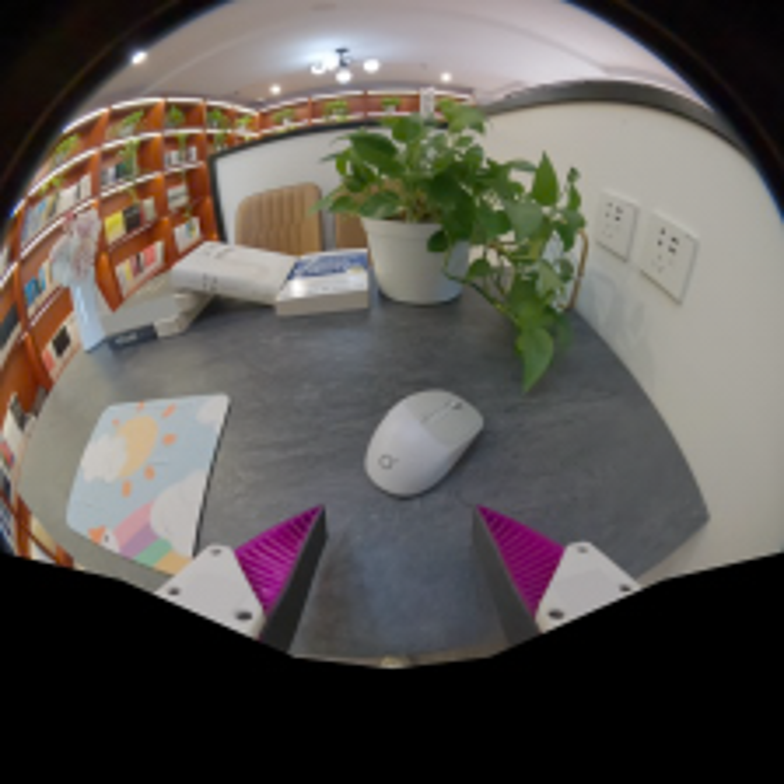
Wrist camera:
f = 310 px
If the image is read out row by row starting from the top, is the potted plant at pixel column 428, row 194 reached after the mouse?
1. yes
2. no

2.

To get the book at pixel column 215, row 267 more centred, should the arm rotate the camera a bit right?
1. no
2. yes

1.

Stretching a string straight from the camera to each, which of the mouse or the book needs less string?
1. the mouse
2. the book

1.

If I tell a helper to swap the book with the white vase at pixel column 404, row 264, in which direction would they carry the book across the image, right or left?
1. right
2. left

1.

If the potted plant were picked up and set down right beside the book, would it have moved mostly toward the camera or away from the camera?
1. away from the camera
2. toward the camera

1.

